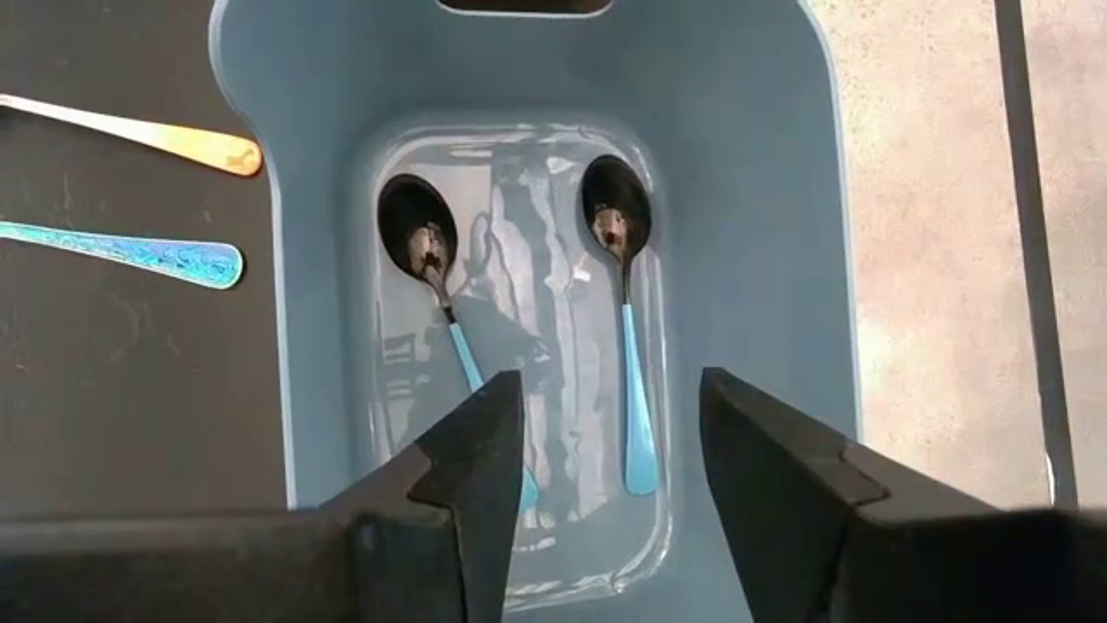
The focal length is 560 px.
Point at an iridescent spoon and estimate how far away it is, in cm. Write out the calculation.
Location: (613, 192)
Opposite edges: (608, 157), (658, 485)
Size in the image = √((658 − 608)² + (485 − 157)²) = 332 px
Actual size ≈ 16.6 cm
Depth = focal length × actual size ÷ size in the image = 560 × 16.6 ÷ 332 = 28.0 cm
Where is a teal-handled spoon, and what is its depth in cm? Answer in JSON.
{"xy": [412, 218], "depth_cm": 26.4}
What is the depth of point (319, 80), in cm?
19.9
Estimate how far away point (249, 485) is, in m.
0.258
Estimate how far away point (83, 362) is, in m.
0.248
